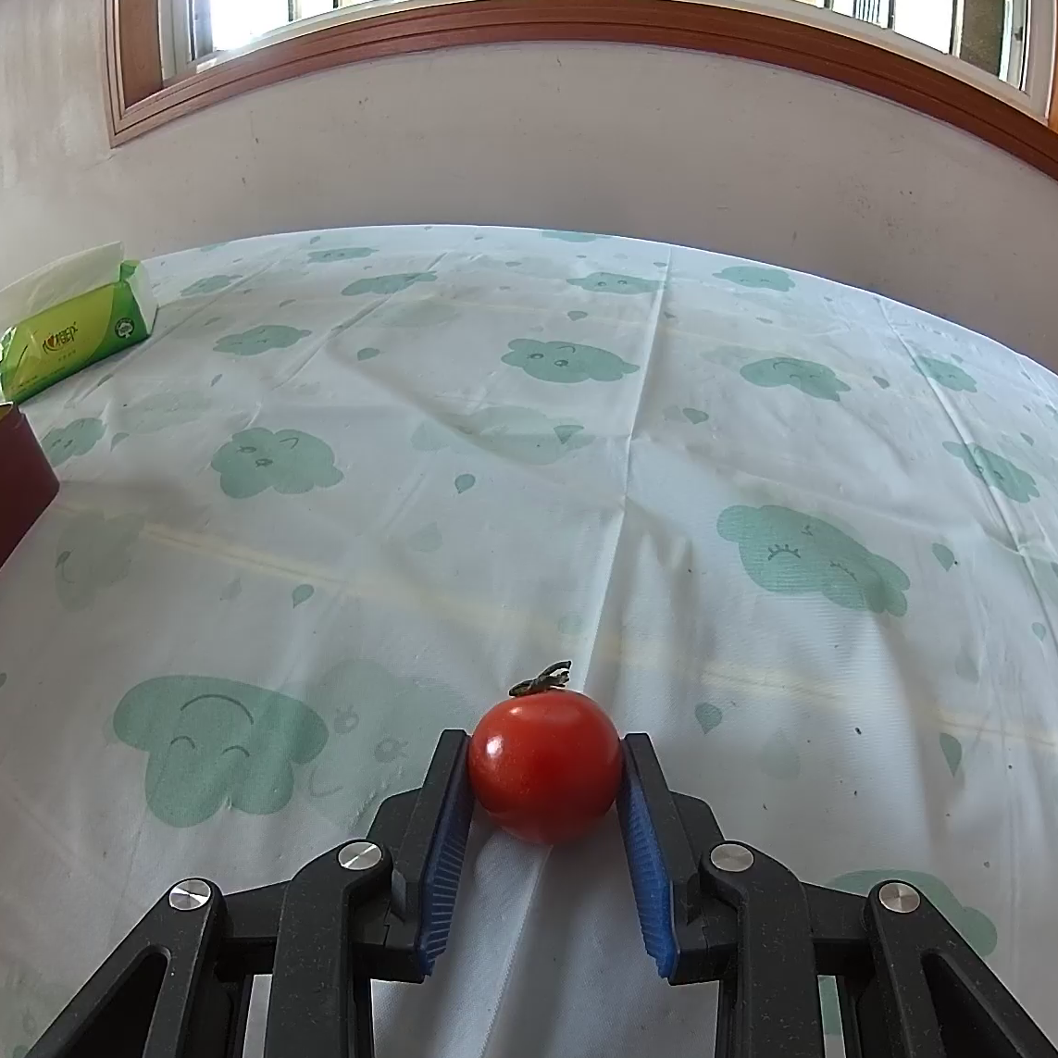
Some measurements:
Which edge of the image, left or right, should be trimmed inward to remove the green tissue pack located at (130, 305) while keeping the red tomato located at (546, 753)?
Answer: left
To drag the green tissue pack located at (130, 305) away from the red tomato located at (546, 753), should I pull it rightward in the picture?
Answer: no
